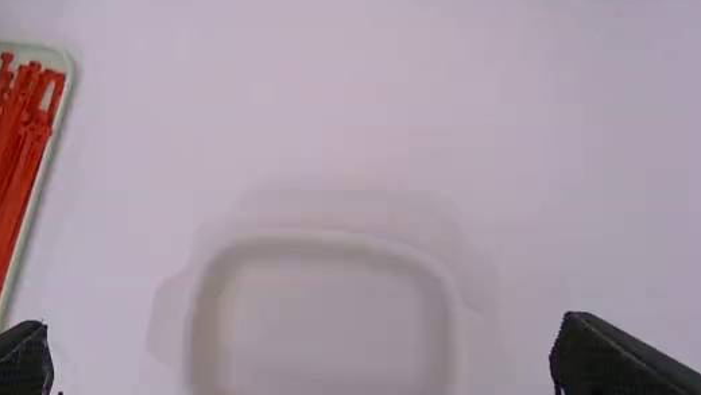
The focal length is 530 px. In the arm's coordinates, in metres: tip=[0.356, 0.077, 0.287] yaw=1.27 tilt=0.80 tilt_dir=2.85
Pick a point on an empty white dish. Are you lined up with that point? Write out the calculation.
Empty white dish: at (328, 328)
Spot straight below the gripper: (315, 345)
Gap right in the image ≈ 0.010 m
Gap up in the image ≈ 0.012 m
Image right, in the arm's axes = (cos(yaw), sin(yaw)) = (cos(1.27), sin(1.27)) = (0.296, 0.955)
Image up, in the arm's axes = (-sin(yaw), cos(yaw)) = (-0.955, 0.296)
Move = gap right × image right + gap up × image up = 0.010 × (0.296, 0.955) + 0.012 × (-0.955, 0.296) = (-0.009, 0.013) m
Goal = tip + move = (0.356, 0.077) + (-0.009, 0.013) = (0.347, 0.090) m
Distance to move = √((-0.009)² + 0.013²) = 0.016 m
Lined up (within 0.02 m)? 0.016 < 0.02, so yes
